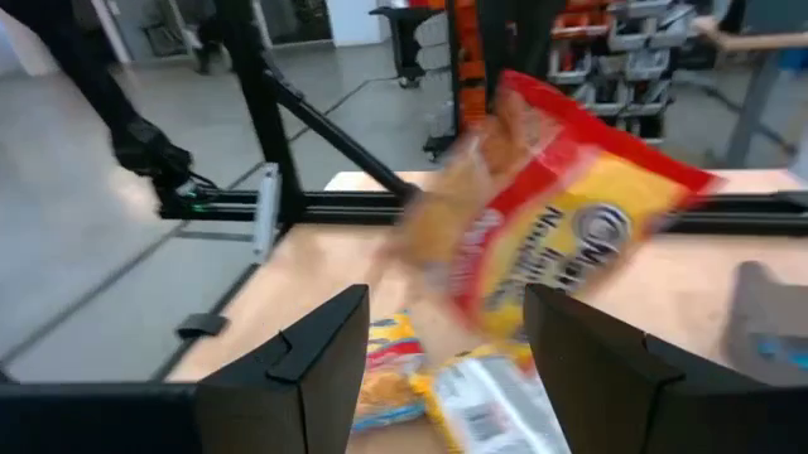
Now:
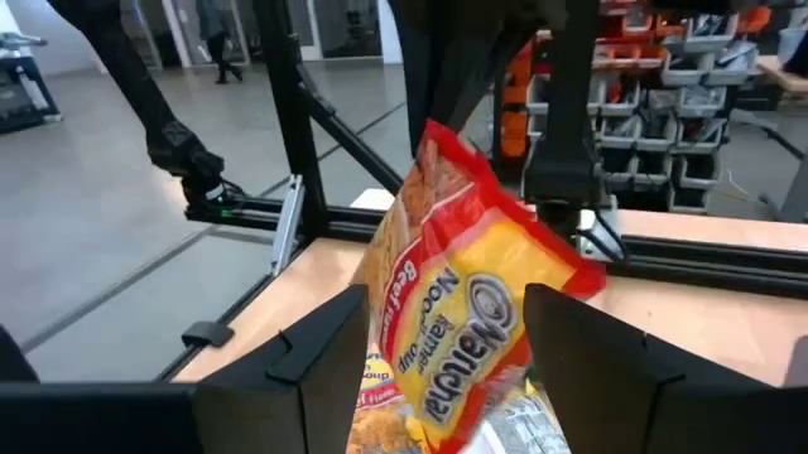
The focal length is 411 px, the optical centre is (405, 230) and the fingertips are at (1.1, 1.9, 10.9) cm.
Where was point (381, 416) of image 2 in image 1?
[386, 376]
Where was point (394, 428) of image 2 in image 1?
[399, 385]
